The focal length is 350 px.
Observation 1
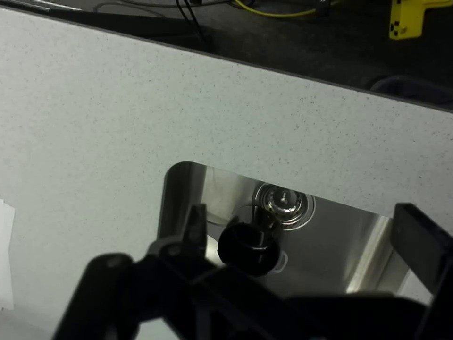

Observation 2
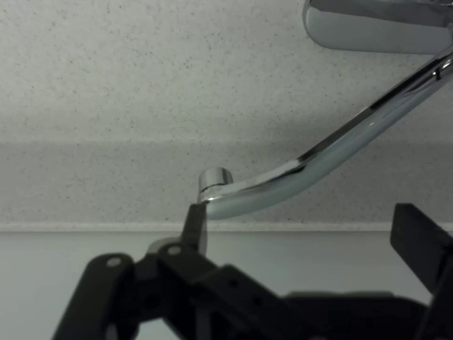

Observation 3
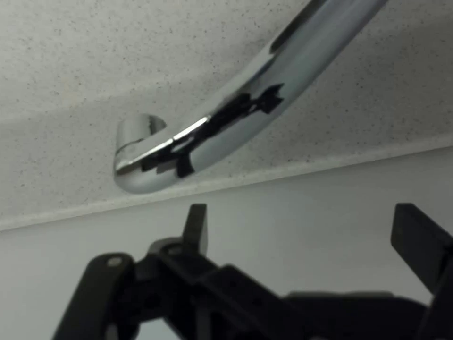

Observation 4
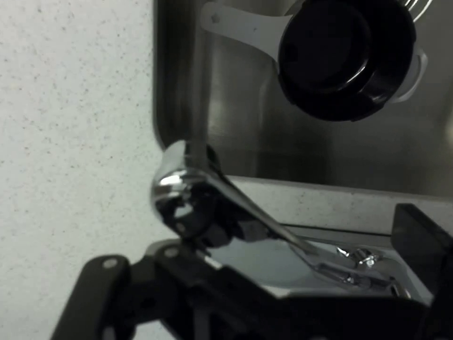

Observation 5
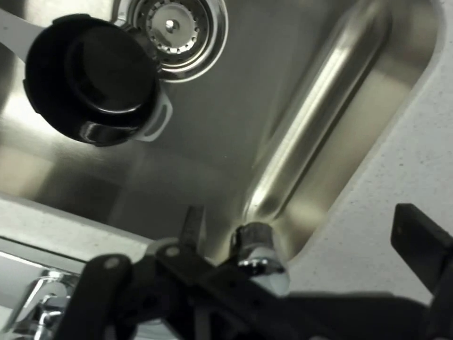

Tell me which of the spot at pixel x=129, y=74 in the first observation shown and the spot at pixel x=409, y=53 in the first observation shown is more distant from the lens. the spot at pixel x=409, y=53 in the first observation shown
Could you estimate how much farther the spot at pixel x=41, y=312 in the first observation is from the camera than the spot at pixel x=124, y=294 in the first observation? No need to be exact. by 63 cm
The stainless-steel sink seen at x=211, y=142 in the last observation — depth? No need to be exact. It's roughly 42 cm from the lens.
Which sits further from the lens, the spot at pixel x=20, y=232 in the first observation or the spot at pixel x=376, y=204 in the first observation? The spot at pixel x=20, y=232 in the first observation is the more distant one.
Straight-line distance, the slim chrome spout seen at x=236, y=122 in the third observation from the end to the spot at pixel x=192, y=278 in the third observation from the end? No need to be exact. It comes to 5 cm.
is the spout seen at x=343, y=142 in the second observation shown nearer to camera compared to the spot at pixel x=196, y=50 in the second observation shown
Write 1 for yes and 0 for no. 1
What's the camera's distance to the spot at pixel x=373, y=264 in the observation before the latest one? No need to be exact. That's 27 cm.
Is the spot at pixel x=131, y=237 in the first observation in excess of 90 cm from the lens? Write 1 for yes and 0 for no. 0
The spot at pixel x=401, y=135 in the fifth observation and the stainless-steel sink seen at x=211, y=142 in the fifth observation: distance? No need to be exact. ~21 cm
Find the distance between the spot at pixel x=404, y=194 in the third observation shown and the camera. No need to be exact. I'd say 21 cm.
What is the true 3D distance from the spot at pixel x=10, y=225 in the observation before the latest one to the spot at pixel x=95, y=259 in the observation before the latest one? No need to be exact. My estimate is 23 cm.
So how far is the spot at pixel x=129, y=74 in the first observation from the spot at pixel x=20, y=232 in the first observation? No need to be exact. Approximately 40 cm.
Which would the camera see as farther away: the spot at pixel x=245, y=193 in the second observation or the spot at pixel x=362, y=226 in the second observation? The more distant is the spot at pixel x=362, y=226 in the second observation.
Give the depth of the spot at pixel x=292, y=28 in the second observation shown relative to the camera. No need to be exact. It's roughly 27 cm from the lens.
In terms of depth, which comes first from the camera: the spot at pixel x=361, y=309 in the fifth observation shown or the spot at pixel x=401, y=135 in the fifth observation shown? The spot at pixel x=361, y=309 in the fifth observation shown is closest.
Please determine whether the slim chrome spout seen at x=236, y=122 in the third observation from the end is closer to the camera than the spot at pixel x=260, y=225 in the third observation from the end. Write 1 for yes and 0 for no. 1
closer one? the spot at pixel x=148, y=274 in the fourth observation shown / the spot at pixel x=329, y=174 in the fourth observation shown The spot at pixel x=148, y=274 in the fourth observation shown, by the look of it.
